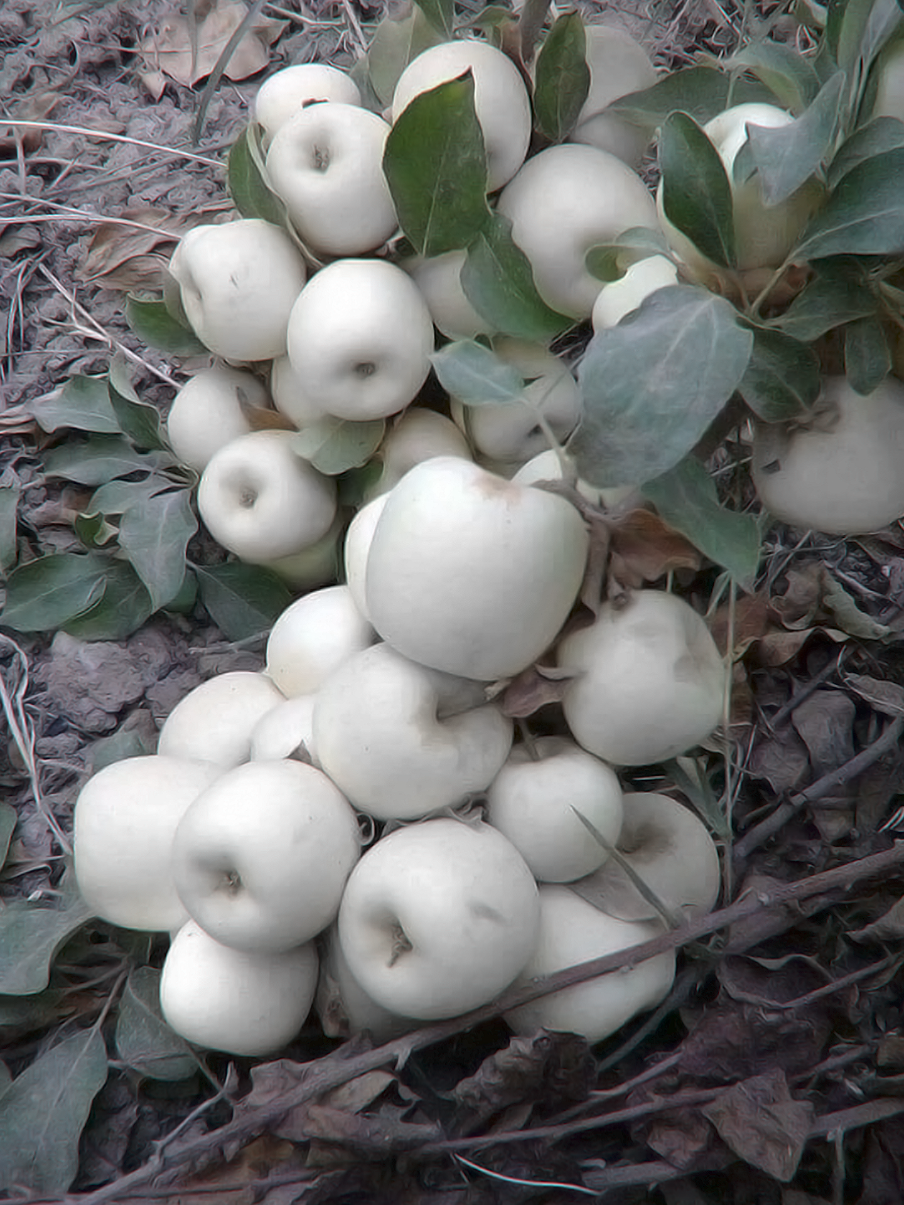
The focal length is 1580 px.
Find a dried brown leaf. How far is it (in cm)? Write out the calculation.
Location: (763, 1123)
Endpoints: (731, 1087), (798, 1162)
Size in pixels = sqrt((798 - 731)**2 + (1162 - 1087)**2) = 101 px
Physical size ~ 3.8 cm
Distance from the camera = focal length * physical size / size in pixels = 1580 * 3.8 / 101 = 59.4 cm
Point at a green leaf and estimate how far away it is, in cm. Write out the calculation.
Location: (656, 383)
Endpoints: (588, 480), (719, 299)
Size in pixels = sqrt((719 - 588)**2 + (480 - 299)**2) = 223 px
Physical size ~ 7.4 cm
Distance from the camera = focal length * physical size / size in pixels = 1580 * 7.4 / 223 = 52.4 cm
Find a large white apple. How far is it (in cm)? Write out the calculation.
Location: (471, 570)
Endpoints: (368, 553), (580, 585)
Size in pixels = sqrt((580 - 368)**2 + (585 - 553)**2) = 214 px
Physical size ~ 7.8 cm
Distance from the camera = focal length * physical size / size in pixels = 1580 * 7.8 / 214 = 57.6 cm
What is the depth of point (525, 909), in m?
0.596
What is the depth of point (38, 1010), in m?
0.688
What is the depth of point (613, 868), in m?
0.644
